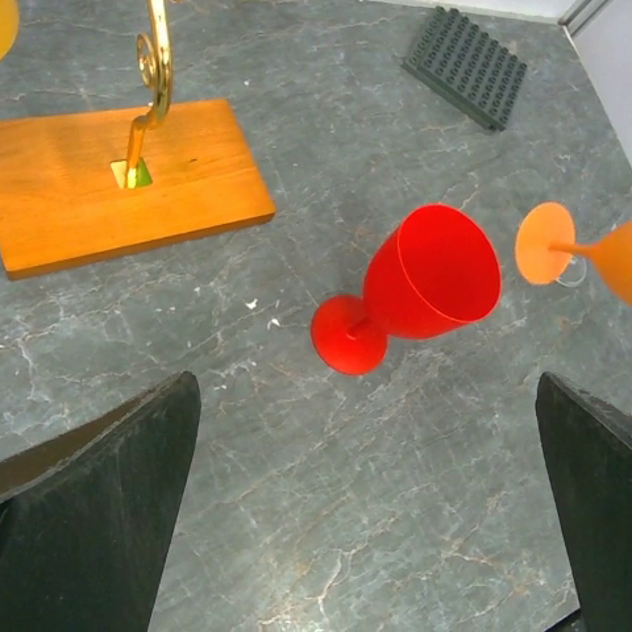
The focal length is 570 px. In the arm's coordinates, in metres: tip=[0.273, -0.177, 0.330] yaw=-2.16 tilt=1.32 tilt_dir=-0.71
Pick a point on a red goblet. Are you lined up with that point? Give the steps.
Red goblet: at (433, 275)
Spot straight below the gripper: (190, 502)
Error right in the picture ≈ 0.144 m
Error up in the picture ≈ 0.160 m
Picture right, in the arm's axes = (cos(yaw), sin(yaw)) = (cos(-2.16), sin(-2.16)) = (-0.556, -0.831)
Picture up, in the arm's axes = (-sin(yaw), cos(yaw)) = (0.831, -0.556)
Move = error right · picture right + error up · picture up = 0.144 · (-0.556, -0.831) + 0.160 · (0.831, -0.556) = (0.053, -0.209) m
Target = tip + move = (0.273, -0.177) + (0.053, -0.209) = (0.326, -0.386) m
Length of the move = √(0.053² + (-0.209)²) = 0.216 m
Lined up (within 0.02 m)? 0.216 ≥ 0.02, so no
